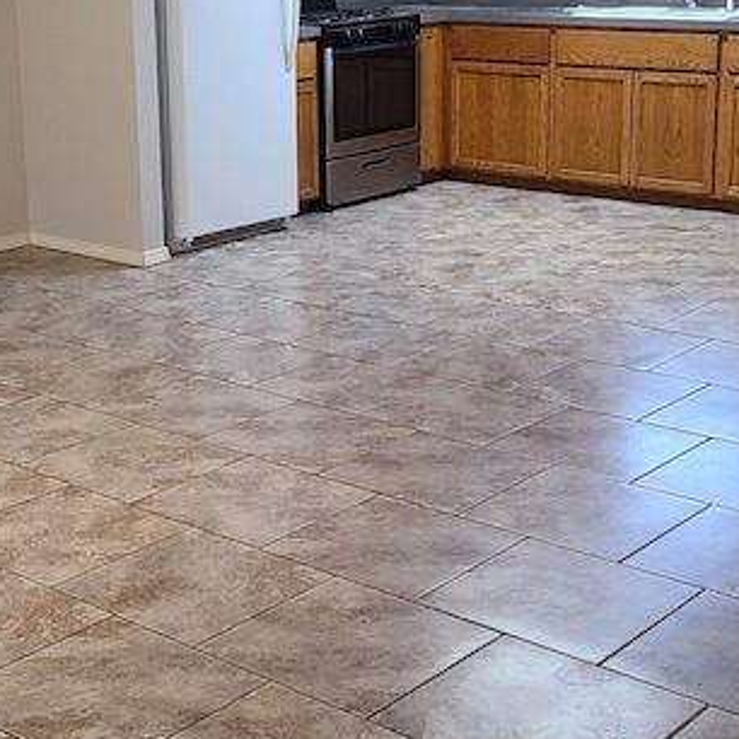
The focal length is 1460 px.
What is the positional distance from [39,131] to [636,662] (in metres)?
4.34

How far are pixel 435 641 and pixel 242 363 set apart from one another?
2.02m

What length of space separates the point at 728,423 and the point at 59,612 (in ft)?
6.76

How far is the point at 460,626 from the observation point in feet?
9.90

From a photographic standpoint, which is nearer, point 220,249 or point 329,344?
point 329,344

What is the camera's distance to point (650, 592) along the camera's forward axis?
3.17 meters

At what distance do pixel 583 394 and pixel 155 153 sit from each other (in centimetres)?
246

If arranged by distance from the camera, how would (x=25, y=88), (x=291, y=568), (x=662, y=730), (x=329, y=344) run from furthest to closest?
(x=25, y=88)
(x=329, y=344)
(x=291, y=568)
(x=662, y=730)

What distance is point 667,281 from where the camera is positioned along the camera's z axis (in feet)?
19.2

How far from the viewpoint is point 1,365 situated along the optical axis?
4817 mm

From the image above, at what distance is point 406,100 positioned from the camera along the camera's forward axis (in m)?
7.54

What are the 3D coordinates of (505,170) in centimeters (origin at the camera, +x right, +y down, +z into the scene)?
(73, -106, 776)

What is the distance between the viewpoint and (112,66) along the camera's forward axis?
19.6ft

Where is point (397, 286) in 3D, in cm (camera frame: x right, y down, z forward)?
(11, -33, 579)

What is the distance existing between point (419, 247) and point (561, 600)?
348 centimetres

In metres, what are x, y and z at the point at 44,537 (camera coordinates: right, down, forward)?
(-0.78, 0.40, 3.47)

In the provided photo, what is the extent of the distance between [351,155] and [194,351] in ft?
8.40

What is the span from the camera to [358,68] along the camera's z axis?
7171 mm

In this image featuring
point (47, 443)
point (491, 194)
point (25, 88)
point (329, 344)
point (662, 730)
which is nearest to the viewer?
point (662, 730)

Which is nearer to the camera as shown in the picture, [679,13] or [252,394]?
[252,394]

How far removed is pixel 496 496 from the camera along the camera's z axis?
3693 mm

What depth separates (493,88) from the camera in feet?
25.2

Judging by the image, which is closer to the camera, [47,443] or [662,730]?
[662,730]
